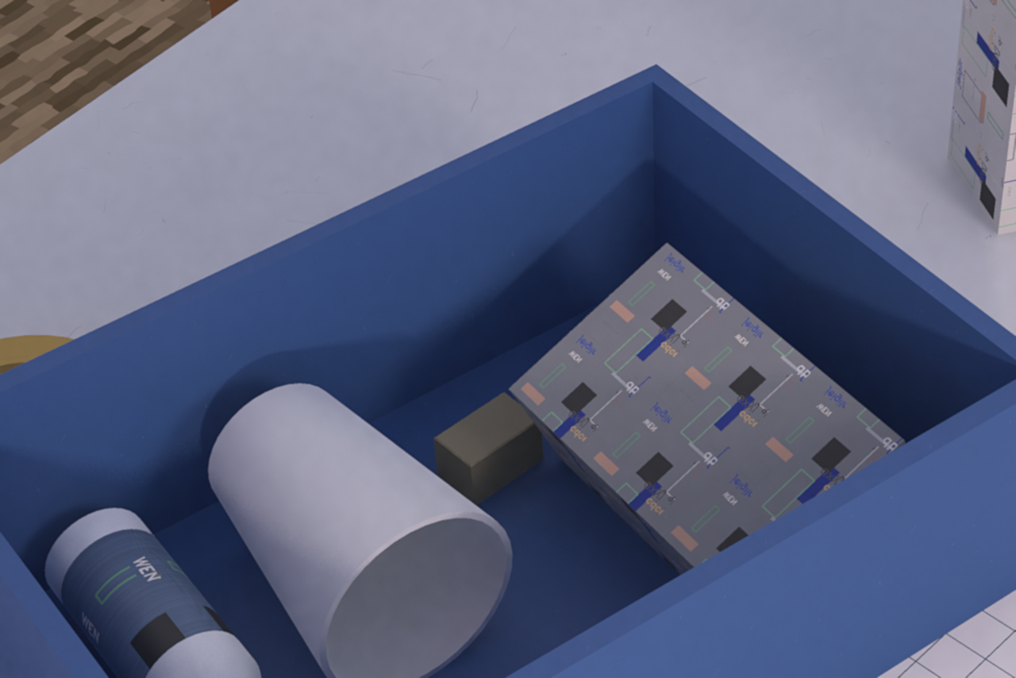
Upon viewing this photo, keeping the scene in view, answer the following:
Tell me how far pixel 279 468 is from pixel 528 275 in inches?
7.45

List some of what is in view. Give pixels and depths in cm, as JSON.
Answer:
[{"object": "cup", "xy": [340, 517], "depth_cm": 91.0}, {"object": "block", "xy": [488, 448], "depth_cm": 101.6}]

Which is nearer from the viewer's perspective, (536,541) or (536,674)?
(536,674)

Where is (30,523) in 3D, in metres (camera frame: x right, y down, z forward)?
(-0.201, 0.078, 0.977)

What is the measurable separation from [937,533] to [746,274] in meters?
0.19

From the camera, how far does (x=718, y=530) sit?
0.92 m

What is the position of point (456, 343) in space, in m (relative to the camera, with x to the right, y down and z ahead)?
(-0.024, 0.002, 1.075)

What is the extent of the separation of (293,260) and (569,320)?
180 millimetres

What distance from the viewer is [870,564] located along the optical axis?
89.5cm

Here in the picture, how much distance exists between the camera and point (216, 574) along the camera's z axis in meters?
1.01

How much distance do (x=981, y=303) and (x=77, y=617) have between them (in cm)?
45.2

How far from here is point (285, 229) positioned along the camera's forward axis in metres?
1.18

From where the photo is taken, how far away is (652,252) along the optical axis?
3.684 ft

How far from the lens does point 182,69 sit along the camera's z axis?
4.219 ft

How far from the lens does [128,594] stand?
93.9 centimetres

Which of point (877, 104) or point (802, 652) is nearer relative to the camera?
point (802, 652)

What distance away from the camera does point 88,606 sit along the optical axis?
948 millimetres

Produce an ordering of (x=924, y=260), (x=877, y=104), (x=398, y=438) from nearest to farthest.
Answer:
(x=398, y=438) → (x=924, y=260) → (x=877, y=104)
